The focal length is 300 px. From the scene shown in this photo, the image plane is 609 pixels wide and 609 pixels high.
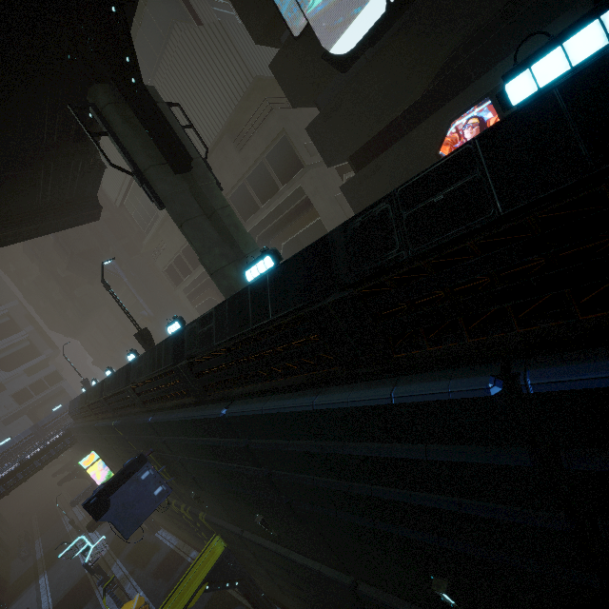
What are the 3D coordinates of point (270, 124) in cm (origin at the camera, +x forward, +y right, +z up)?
(1945, -216, 1152)

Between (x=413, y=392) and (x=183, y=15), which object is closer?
(x=413, y=392)

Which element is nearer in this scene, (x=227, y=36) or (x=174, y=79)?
(x=227, y=36)

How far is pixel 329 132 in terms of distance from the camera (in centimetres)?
1334

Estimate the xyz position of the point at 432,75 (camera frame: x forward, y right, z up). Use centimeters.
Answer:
(1130, 475, 849)

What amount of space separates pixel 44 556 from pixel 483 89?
6016 centimetres

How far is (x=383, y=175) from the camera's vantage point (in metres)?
13.0

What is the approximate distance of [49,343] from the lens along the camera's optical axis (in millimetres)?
65438

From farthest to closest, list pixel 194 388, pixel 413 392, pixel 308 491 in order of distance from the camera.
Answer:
pixel 194 388
pixel 308 491
pixel 413 392

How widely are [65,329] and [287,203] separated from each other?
203ft

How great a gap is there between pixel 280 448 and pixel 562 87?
22.0ft

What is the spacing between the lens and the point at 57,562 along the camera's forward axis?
1325 inches

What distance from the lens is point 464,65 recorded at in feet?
35.7

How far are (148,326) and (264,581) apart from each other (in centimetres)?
3796

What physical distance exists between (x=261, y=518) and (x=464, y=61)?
56.4ft

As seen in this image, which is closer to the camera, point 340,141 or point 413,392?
point 413,392

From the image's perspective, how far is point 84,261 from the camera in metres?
40.1

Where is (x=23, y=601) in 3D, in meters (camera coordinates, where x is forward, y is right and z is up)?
(30.33, -28.01, -29.62)

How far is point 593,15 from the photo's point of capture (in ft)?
9.71

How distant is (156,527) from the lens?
27.5 meters

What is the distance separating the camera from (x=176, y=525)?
69.7 ft

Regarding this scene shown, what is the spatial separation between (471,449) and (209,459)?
26.6ft

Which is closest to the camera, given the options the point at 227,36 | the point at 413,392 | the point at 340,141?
the point at 413,392
